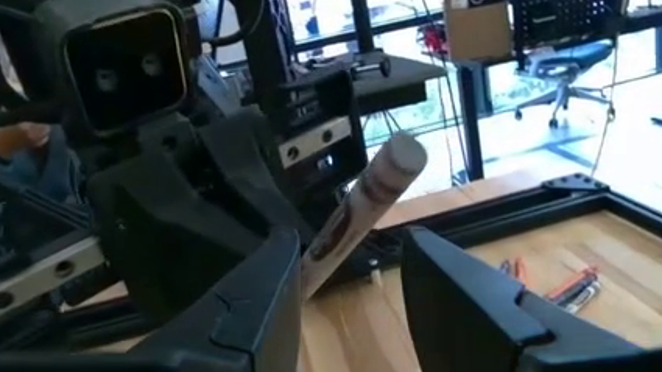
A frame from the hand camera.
From the camera's viewpoint, the farther of the surface at <634, 321> and the surface at <611, 136> is the surface at <611, 136>.
From the camera's viewpoint, the farther of the surface at <528, 42> and the surface at <396, 59> is the surface at <528, 42>.
From the camera's viewpoint, the farther of the surface at <502, 53> and the surface at <458, 369> is the surface at <502, 53>.
In this image, the depth of the surface at <626, 242> is roughly 23 in.
